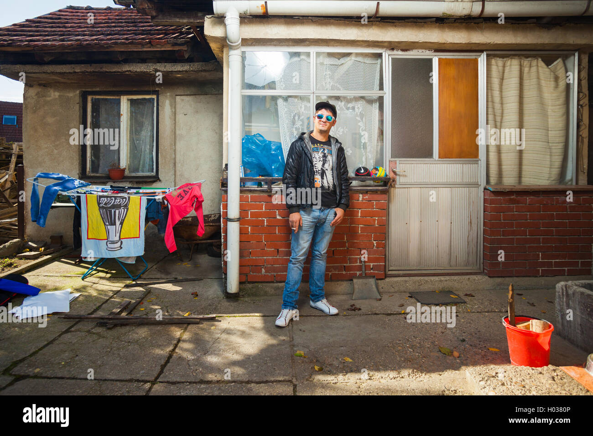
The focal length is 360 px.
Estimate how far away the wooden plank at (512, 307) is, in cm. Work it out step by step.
Opposite edges: (510, 283), (512, 326)
Real size ≈ 32.5 cm
Size in pixels = √((512 − 510)² + (326 − 283)²) = 43 px
Depth = focal length × real size / size in pixels = 360 × 32.5 / 43 = 272.1 cm
